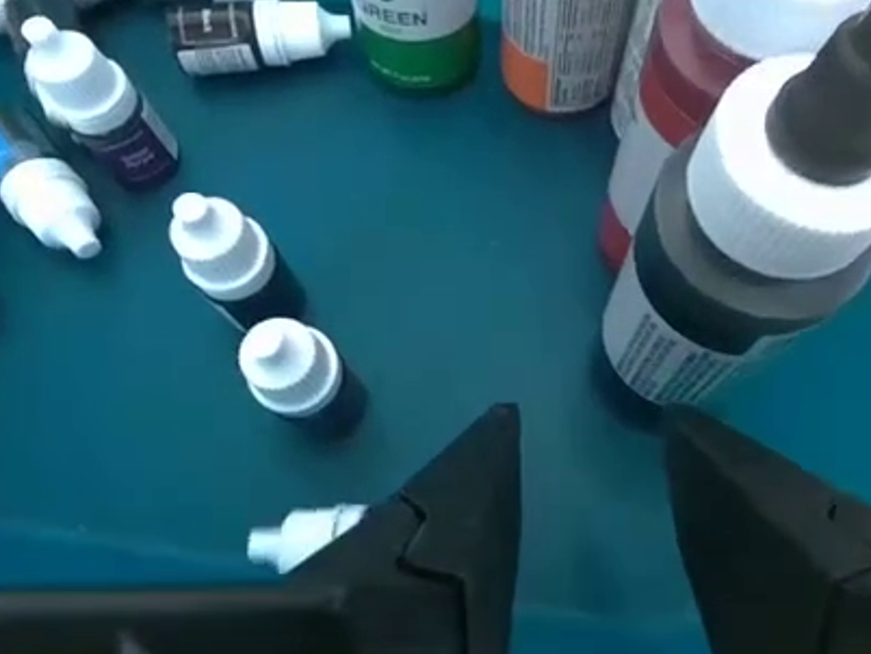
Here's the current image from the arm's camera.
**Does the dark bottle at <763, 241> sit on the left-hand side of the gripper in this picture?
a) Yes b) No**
b

